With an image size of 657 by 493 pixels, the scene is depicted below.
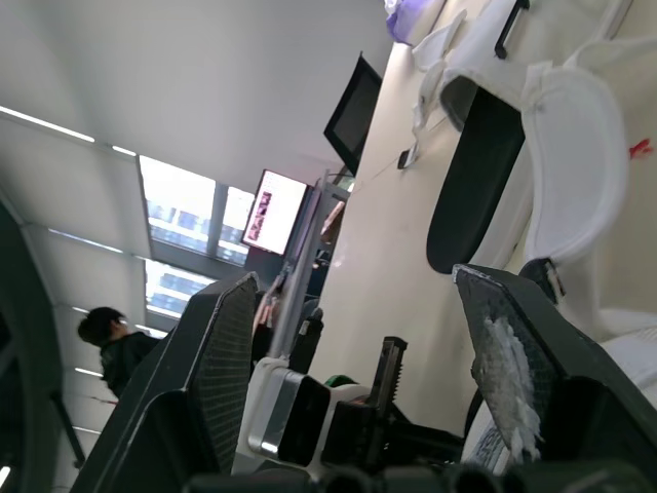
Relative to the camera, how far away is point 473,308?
0.290 ft

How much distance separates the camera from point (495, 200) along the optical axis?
0.23m

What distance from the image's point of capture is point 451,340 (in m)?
0.26

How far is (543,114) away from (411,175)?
26.9 centimetres

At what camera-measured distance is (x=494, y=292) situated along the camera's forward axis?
3.02 inches

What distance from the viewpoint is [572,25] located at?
193mm

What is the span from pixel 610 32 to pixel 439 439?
0.21 m

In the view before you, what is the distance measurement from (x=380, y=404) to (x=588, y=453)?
15.8 centimetres

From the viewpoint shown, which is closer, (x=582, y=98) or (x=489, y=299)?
(x=489, y=299)

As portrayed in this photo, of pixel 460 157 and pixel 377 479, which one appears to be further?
pixel 460 157

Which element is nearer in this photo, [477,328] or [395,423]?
[477,328]

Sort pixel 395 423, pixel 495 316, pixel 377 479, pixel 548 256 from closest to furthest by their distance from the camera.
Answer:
pixel 377 479, pixel 495 316, pixel 548 256, pixel 395 423

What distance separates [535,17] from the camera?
0.20 metres

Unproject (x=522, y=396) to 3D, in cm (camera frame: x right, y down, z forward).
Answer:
(3.2, 2.5, 6.8)

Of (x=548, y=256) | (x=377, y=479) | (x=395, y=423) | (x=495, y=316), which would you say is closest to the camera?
(x=377, y=479)

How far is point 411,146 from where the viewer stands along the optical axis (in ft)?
1.54

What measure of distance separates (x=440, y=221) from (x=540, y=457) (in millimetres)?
227

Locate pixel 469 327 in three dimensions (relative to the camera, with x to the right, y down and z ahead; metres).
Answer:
(0.032, 0.018, 0.092)

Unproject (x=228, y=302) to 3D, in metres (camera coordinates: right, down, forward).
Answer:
(-0.021, 0.011, 0.080)

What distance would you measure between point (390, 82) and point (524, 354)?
70.4 centimetres

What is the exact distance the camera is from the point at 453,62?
242mm

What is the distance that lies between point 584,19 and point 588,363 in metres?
0.20

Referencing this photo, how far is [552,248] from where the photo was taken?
15.3cm
